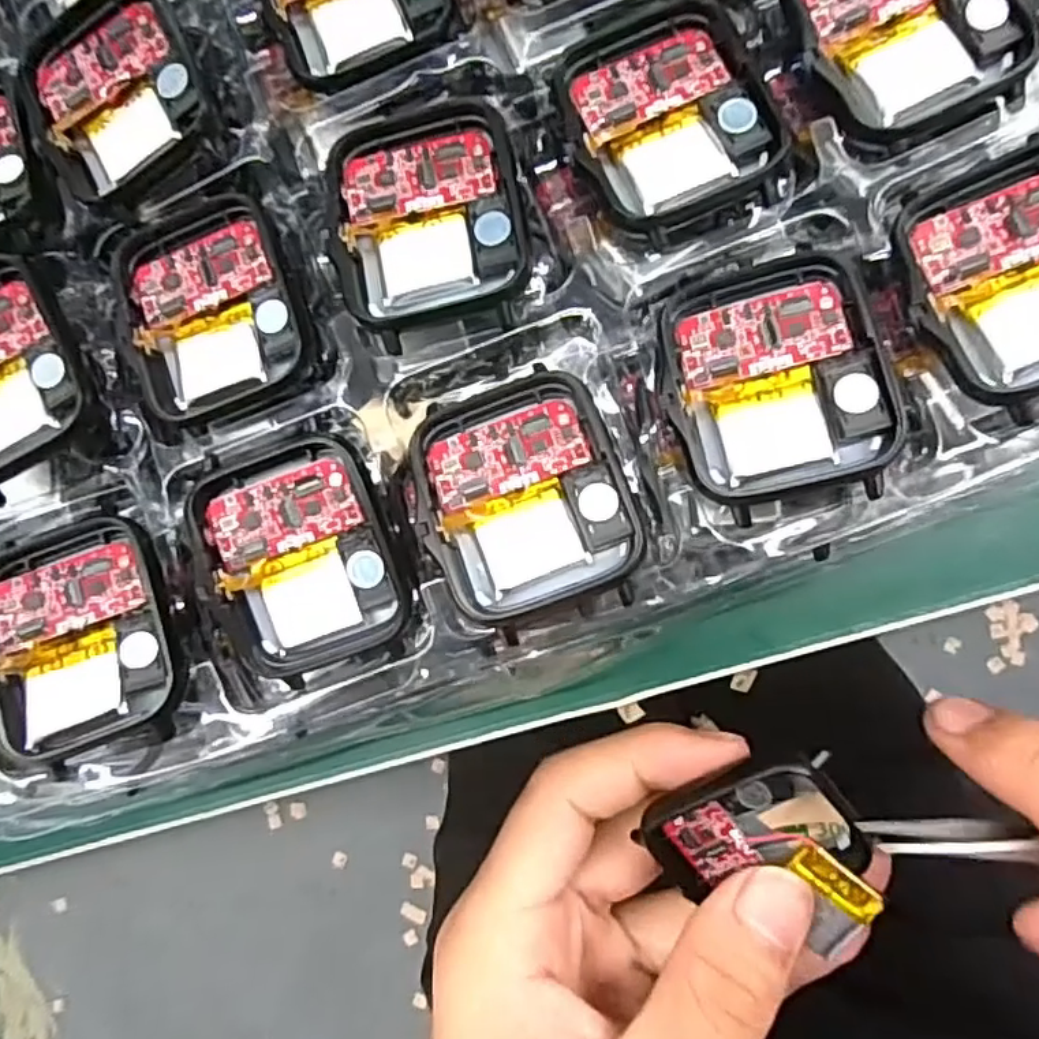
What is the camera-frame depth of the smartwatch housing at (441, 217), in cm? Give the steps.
Edges: (403, 116), (457, 316)
True span parallel to the image plane ≈ 4.1 cm
Span in pixels = √((457 - 403)² + (316 - 116)²) = 207 px
Focal length ≈ 770 px
Depth = focal length · true span / span in pixels = 770 · 4.1 / 207 = 15.3 cm
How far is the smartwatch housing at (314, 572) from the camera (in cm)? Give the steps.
Edges: (257, 459), (332, 665)
True span parallel to the image plane ≈ 4.4 cm
Span in pixels = √((332 - 257)² + (665 - 459)²) = 219 px
Depth = focal length · true span / span in pixels = 770 · 4.4 / 219 = 15.5 cm
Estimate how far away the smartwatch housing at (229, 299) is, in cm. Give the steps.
Edges: (180, 215), (246, 413)
True span parallel to the image plane ≈ 4.4 cm
Span in pixels = √((246 - 180)² + (413 - 215)²) = 209 px
Depth = focal length · true span / span in pixels = 770 · 4.4 / 209 = 16.2 cm
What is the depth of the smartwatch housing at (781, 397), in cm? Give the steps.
Edges: (742, 273), (805, 493)
True span parallel to the image plane ≈ 4.1 cm
Span in pixels = √((805 - 742)² + (493 - 273)²) = 229 px
Depth = focal length · true span / span in pixels = 770 · 4.1 / 229 = 13.8 cm
